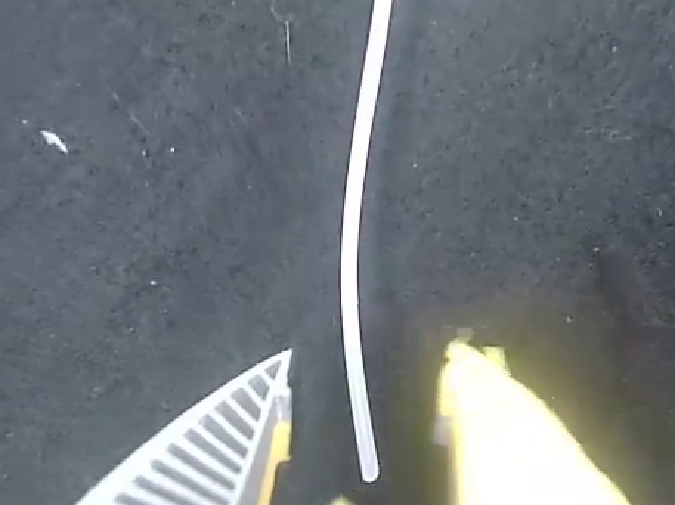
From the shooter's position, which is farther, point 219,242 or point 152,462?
point 219,242

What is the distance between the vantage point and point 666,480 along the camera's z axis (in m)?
0.14

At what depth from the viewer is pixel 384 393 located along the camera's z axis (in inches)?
5.49

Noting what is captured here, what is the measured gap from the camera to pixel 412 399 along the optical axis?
139 mm

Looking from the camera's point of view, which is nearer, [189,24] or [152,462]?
[152,462]

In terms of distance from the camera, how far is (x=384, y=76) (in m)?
0.14

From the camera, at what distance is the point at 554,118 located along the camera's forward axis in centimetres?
13.3

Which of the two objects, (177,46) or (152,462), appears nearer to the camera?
(152,462)

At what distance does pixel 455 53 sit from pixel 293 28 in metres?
0.03

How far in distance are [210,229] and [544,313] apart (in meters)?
0.07

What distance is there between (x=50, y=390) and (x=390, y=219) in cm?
7.9

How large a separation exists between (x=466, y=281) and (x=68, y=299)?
82 mm

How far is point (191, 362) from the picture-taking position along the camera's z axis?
0.463 ft

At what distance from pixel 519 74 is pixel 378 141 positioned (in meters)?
0.03

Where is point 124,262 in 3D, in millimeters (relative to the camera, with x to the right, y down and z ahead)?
(-44, 2, 141)

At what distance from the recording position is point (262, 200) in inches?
5.44

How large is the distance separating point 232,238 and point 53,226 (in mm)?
36

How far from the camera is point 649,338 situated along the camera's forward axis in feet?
0.44

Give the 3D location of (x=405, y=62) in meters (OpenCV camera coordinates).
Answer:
(0.014, -0.038, 0.134)

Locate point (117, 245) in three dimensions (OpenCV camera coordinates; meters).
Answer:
(-0.045, -0.001, 0.141)

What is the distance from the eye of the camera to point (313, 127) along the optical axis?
0.448 ft
